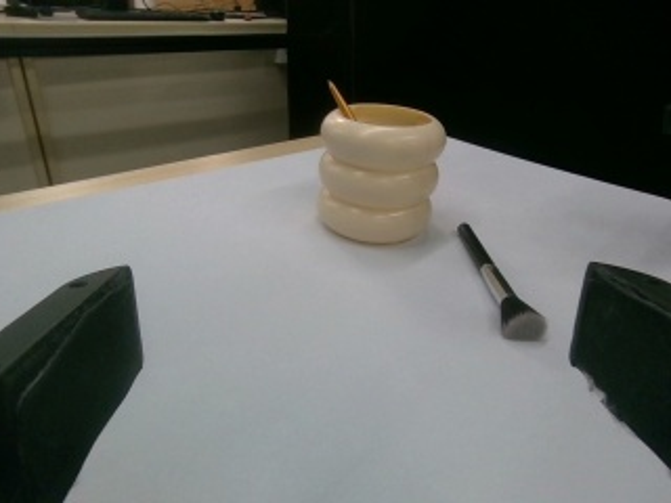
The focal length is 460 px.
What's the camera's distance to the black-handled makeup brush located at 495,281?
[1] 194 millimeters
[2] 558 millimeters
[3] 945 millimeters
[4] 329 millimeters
[4]
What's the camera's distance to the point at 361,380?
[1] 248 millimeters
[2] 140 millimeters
[1]
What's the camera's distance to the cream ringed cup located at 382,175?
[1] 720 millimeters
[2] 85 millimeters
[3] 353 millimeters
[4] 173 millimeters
[3]
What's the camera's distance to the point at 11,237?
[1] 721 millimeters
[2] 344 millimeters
[2]
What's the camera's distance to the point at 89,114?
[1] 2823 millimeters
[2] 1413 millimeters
[2]
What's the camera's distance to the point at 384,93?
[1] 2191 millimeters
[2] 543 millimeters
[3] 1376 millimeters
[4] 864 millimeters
[3]
